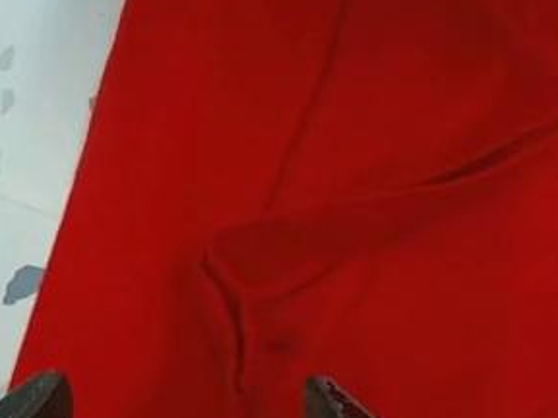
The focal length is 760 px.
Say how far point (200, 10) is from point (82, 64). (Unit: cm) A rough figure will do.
4 centimetres
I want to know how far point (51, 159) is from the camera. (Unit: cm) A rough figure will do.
24 centimetres
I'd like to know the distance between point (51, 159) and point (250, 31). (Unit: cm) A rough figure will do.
7 centimetres
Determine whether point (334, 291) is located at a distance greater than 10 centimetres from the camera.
yes
